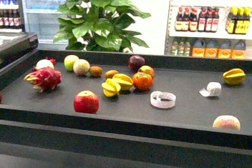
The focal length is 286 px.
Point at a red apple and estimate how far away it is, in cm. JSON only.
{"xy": [87, 101], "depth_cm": 101.0}
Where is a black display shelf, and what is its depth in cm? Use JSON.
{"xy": [186, 112], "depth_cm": 105.7}
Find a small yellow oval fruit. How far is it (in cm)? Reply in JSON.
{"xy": [234, 76], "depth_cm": 127.6}
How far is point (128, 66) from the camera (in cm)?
148.9
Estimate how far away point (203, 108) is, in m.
1.092
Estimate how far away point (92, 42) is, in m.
2.130
